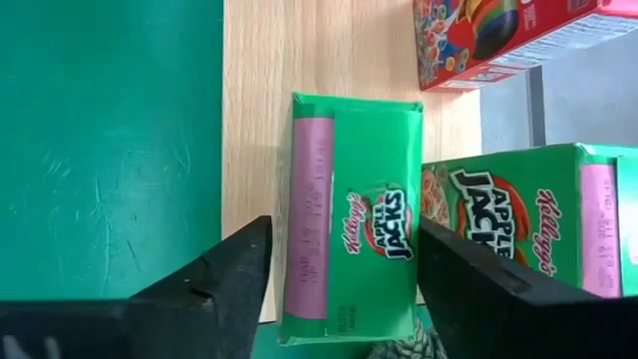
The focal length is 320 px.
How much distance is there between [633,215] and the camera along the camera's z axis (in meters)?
0.120

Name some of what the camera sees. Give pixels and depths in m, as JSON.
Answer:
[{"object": "green cereal box", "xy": [349, 219], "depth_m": 0.084}]

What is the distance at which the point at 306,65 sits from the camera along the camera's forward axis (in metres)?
0.216

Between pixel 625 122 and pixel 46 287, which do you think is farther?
pixel 625 122

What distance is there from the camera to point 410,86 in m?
0.237

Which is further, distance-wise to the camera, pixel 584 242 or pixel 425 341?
pixel 425 341

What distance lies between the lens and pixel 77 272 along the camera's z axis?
214 mm

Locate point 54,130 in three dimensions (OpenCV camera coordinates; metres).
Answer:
(-0.175, -0.031, 0.214)

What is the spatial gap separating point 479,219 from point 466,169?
2.9cm

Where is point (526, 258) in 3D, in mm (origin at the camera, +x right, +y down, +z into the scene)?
(93, 36, 142)

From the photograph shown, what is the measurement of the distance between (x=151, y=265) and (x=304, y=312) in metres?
0.187

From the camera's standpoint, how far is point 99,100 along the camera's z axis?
22.2 centimetres

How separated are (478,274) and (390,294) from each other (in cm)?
2.6

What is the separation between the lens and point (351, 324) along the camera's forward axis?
0.084 m

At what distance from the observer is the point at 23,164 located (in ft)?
0.684

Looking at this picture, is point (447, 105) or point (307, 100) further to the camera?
point (447, 105)

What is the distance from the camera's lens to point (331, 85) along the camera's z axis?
0.724 ft

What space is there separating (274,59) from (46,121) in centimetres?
15.7
